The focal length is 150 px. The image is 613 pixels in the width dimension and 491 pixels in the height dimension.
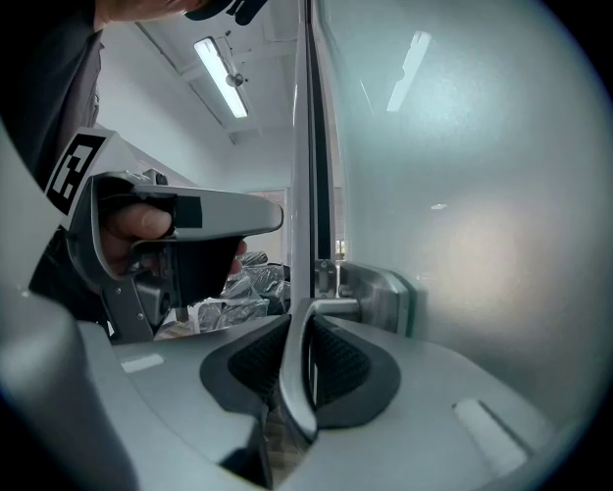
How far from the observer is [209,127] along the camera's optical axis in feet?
7.546

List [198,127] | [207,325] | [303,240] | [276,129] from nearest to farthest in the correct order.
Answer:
[303,240] < [207,325] < [198,127] < [276,129]

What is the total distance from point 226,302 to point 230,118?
381.7cm

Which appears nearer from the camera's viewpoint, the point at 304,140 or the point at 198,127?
the point at 304,140

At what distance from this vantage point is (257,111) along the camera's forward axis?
8.179 feet

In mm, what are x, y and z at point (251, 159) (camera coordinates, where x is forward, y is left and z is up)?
(3366, 1402, 2193)

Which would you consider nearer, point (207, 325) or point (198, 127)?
point (207, 325)

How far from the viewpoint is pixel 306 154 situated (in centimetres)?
24.9

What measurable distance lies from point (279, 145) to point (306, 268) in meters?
4.070

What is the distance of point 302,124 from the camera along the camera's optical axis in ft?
0.829

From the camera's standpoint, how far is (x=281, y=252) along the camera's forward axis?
3.521 metres

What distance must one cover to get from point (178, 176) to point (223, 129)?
1.932 m

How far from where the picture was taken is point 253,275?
1552 mm

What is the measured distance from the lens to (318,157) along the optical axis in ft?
0.855

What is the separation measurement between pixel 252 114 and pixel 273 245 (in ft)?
10.195

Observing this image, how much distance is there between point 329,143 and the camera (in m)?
0.264

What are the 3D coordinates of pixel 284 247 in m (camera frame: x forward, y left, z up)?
(3.519, 0.514, -0.059)

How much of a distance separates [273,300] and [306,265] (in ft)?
4.452

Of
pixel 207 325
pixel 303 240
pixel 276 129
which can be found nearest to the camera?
pixel 303 240

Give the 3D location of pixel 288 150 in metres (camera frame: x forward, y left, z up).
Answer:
(3.337, 0.439, 2.366)

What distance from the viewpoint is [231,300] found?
1.021 m

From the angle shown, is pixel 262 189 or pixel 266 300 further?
pixel 262 189

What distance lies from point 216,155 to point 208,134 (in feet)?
1.768
